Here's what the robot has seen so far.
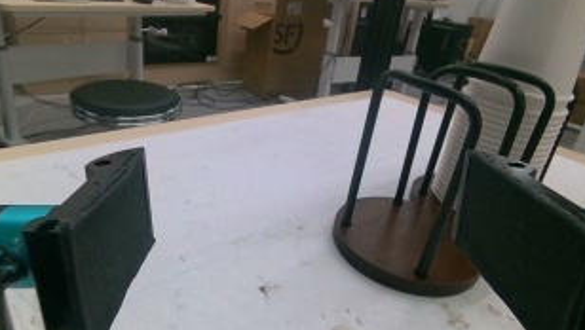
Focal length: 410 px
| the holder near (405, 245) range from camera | 29.2 cm |
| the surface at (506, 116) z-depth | 30.9 cm |
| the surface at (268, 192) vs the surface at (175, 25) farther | the surface at (175, 25) |
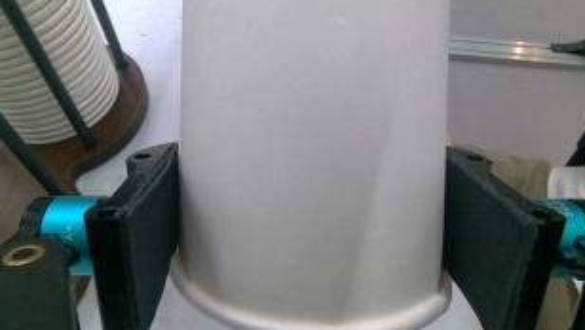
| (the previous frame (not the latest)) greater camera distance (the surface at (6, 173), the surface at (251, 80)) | the surface at (251, 80) |
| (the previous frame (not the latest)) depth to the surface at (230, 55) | 279.7 cm |
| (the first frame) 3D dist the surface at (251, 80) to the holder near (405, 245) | 252.5 cm |
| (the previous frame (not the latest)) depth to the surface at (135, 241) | 9.1 cm |
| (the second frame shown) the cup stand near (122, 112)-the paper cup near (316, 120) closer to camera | the paper cup |
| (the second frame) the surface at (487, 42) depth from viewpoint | 111.6 cm |
